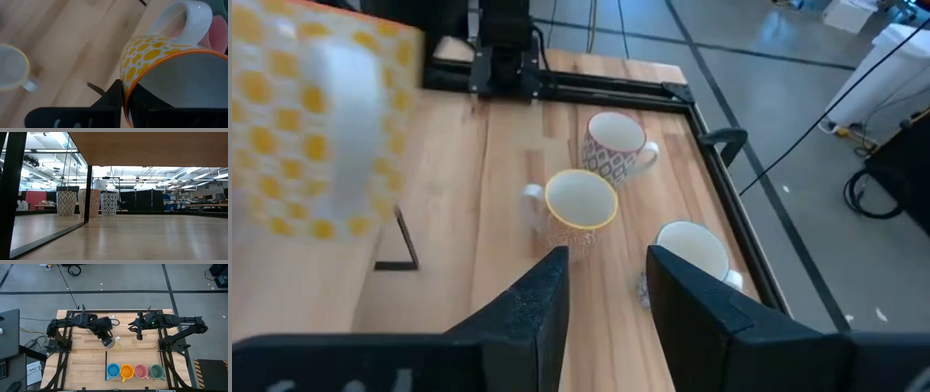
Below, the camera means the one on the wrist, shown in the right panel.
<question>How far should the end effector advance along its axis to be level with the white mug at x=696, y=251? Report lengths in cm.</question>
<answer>26.7</answer>
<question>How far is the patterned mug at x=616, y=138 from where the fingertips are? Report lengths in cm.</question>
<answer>41.9</answer>
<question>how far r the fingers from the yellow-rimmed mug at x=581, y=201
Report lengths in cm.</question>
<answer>32.5</answer>
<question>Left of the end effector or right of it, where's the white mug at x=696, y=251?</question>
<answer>right</answer>
